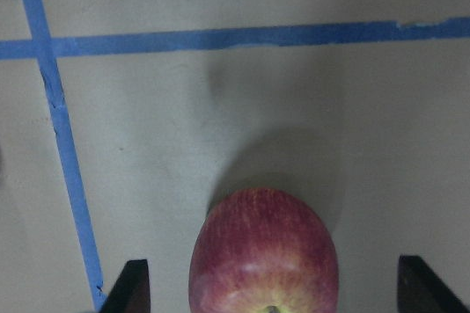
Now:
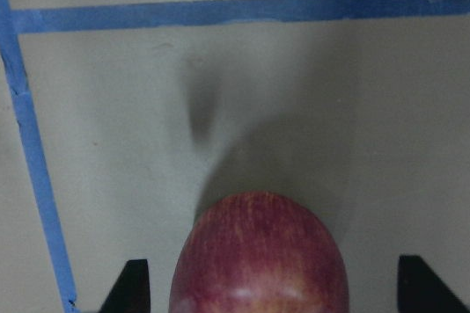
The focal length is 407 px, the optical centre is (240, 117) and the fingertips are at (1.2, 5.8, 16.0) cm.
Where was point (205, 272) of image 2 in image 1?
[220, 251]
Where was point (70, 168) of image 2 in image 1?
[99, 170]
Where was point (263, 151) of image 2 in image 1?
[265, 154]
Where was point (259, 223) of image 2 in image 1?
[262, 212]
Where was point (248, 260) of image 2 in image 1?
[255, 241]
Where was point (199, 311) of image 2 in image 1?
[216, 282]
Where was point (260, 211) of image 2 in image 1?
[264, 203]
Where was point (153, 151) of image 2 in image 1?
[171, 155]
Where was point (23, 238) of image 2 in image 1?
[57, 232]
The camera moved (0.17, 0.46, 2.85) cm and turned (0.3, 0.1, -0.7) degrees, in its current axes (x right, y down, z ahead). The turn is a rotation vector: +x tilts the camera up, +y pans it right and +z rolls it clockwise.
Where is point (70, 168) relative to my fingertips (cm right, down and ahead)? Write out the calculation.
Match in image 1: (99, 170)
Lens distortion: small
With the camera's turn undone = (99, 170) rotated by (-0.3, -0.1, 0.7) degrees = (97, 170)
Disparity in x = 97 - 70 = 27 px
Pixels from centre = 97 - 240 = -143 px
Depth = (focal length × move right - pixels from centre × move ahead) / disparity = (407 × 0.17 - (-143) × 2.85) / 27 = (69.19 - (-407.55)) / 27 = 476.74 / 27 = 17.7 cm
Right of the camera = (x - centre x) × depth / focal length = (70 - 240) × 17.7 / 407 = -7.4 cm
Down from the camera = (y - centre y) × depth / focal length = (168 - 117) × 17.7 / 407 = 2.2 cm
From the fingertips = (right, down, depth) - fingertips = (-7.4, 2.2, 17.7) - (1.2, 5.8, 16.0) = (-8.6, -3.6, 1.7) cm
Would closing now pinch that exact spot? no
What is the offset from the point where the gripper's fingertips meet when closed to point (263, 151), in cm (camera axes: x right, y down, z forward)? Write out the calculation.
Match in image 1: (265, 154)
Lens distortion: small
With the camera's turn undone = (265, 154) rotated by (-0.3, -0.1, 0.7) degrees = (264, 156)
Disparity in y = 156 - 151 = 5 px, too small to triangulate
Depth ≈ 16.7 cm
Right of the camera = (x - centre x) × depth / focal length = (263 - 240) × 16.7 / 407 = 0.9 cm
Down from the camera = (y - centre y) × depth / focal length = (151 - 117) × 16.7 / 407 = 1.4 cm
From the fingertips = (right, down, depth) - fingertips = (0.9, 1.4, 16.7) - (1.2, 5.8, 16.0) = (-0.3, -4.4, 0.7) cm
Would closing now pinch that exact spot? no
